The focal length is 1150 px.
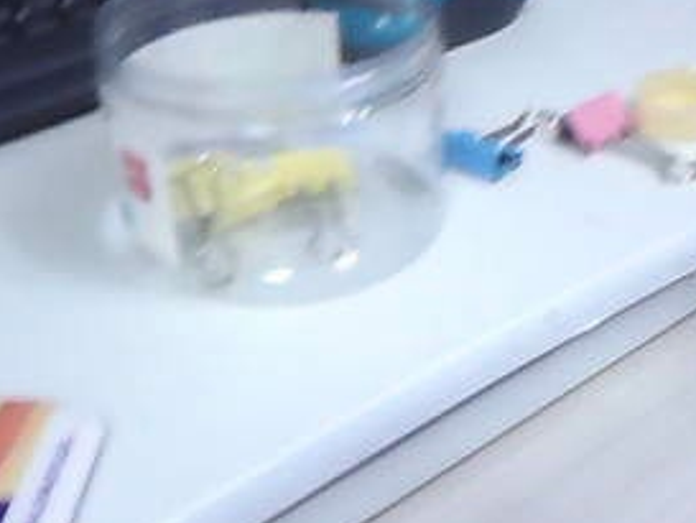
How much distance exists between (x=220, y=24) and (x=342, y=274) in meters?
0.100

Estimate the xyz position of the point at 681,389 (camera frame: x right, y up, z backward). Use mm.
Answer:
(109, -42, -374)

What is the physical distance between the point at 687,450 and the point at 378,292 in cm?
10.9

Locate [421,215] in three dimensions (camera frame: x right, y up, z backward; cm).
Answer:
(2.2, 1.4, -34.7)

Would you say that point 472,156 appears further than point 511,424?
Yes

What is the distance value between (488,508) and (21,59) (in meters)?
0.230

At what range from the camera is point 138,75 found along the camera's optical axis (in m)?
0.310

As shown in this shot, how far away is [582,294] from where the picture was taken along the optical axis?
0.327 meters

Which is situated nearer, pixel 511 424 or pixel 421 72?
pixel 421 72

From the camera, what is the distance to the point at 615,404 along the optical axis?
369mm

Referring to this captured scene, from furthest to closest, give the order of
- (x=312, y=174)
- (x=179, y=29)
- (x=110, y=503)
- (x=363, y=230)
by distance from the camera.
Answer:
(x=179, y=29), (x=363, y=230), (x=312, y=174), (x=110, y=503)

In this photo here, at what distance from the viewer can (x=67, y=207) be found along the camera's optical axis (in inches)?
14.75

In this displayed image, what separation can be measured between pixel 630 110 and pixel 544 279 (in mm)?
97

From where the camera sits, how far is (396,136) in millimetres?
326

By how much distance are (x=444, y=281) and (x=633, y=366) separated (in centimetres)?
9.0

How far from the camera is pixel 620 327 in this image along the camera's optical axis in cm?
35.7

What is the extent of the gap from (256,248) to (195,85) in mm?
50

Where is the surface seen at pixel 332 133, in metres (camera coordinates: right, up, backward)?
(-0.004, 0.034, -0.309)

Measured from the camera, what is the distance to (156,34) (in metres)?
0.360

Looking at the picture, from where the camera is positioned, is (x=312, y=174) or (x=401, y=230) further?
(x=401, y=230)

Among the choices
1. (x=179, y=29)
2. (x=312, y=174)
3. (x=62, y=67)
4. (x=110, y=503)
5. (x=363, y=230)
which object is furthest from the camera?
(x=62, y=67)

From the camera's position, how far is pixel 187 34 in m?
0.371

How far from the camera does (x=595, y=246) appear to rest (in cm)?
34.4
